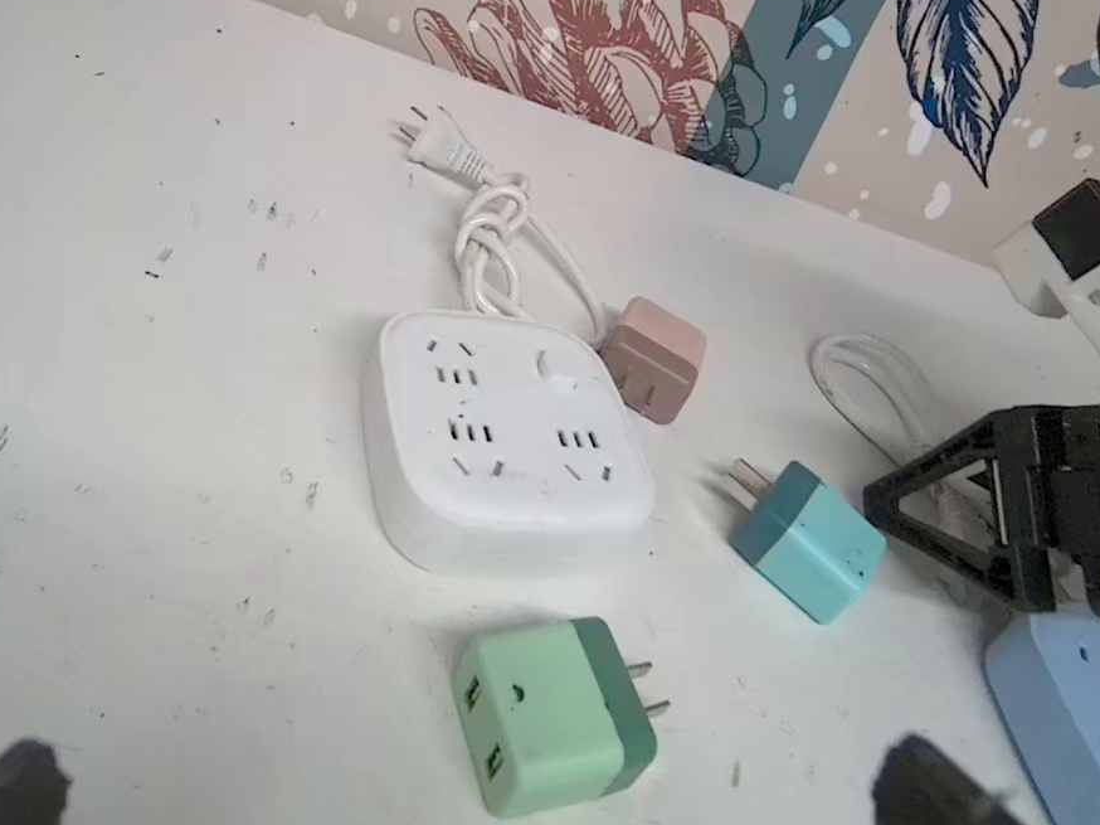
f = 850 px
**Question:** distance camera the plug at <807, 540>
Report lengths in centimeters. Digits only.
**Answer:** 31.6

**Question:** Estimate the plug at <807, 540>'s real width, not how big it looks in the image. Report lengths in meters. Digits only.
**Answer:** 0.041

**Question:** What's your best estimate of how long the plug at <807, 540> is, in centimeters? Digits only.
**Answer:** 7.2

